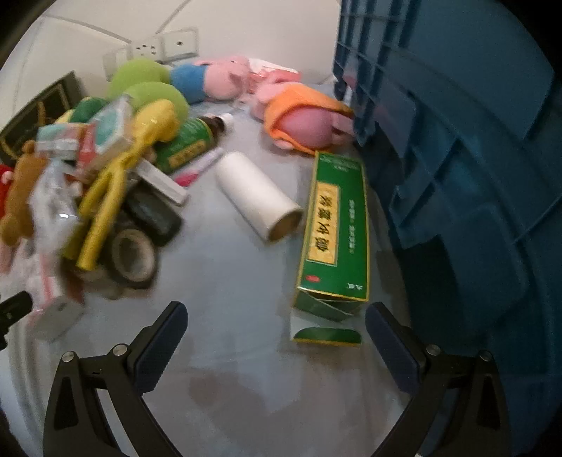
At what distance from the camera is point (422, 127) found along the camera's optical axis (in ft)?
0.349

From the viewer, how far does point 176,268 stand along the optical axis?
0.179 metres

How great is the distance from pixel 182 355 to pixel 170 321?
7.9 cm

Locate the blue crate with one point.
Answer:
(474,140)

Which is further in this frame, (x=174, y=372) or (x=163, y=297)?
(x=163, y=297)

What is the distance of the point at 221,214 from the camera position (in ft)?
0.718

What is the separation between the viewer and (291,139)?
0.251 meters

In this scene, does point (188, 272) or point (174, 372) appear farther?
point (188, 272)

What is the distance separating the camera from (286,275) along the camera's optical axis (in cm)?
19.9

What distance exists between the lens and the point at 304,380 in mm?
147

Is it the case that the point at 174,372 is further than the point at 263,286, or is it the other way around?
the point at 263,286

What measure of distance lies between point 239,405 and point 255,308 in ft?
0.279

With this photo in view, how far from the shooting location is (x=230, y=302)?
6.84 inches

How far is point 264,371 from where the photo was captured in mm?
146

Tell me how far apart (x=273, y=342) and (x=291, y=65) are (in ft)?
1.705

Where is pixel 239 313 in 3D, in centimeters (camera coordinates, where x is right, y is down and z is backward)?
(-3.5, 6.4, -17.0)

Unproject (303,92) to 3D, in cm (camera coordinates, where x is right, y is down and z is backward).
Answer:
(3.0, -19.2, -23.7)

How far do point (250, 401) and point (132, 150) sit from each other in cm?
22.3
